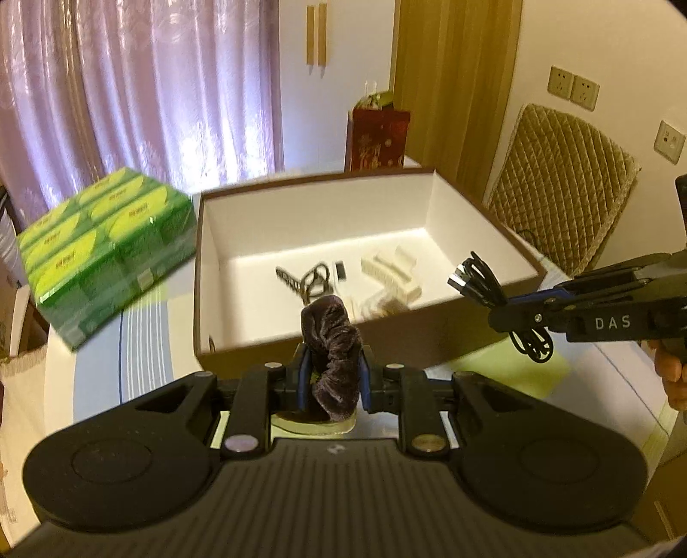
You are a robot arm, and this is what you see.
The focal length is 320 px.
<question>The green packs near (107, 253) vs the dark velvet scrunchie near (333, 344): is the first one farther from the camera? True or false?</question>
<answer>True.</answer>
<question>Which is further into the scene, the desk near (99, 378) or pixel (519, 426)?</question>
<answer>The desk near (99, 378).</answer>
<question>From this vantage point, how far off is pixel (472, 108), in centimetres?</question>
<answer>79.0 centimetres.</answer>
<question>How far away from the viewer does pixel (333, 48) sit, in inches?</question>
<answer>28.9 inches.</answer>
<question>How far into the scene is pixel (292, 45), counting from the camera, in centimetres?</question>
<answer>89.7 centimetres.</answer>
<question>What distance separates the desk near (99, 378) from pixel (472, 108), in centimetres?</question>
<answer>104.2 centimetres.</answer>
